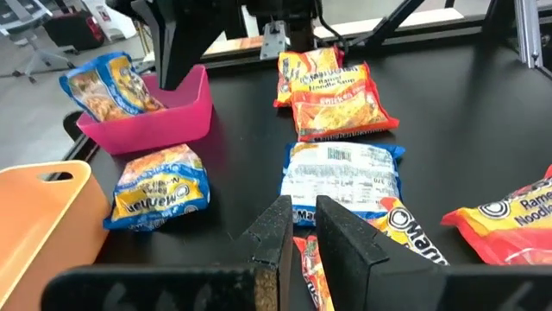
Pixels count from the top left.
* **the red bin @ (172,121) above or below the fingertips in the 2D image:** Above.
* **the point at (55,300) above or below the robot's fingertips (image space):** Below.
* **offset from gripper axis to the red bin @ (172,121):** 16.4 cm left, then 3.3 cm down.
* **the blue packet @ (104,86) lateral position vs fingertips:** 27.8 cm left.
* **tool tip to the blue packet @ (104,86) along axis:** 33.9 cm.
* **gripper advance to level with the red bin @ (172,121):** 30.1 cm.
